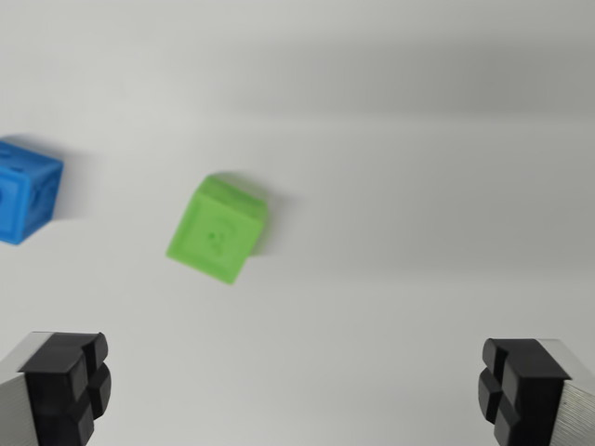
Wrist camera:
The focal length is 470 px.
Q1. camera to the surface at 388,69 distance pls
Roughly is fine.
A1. About 354 mm

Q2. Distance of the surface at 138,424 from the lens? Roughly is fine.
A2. About 451 mm

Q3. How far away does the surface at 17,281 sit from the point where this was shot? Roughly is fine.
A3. About 401 mm

